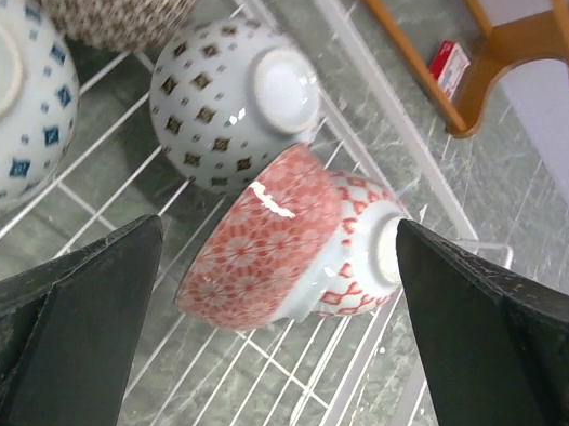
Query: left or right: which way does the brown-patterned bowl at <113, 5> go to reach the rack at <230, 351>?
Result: right
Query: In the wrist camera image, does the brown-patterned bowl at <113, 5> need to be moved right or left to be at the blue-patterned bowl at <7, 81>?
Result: left
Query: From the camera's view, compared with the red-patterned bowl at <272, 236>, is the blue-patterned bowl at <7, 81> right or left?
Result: left
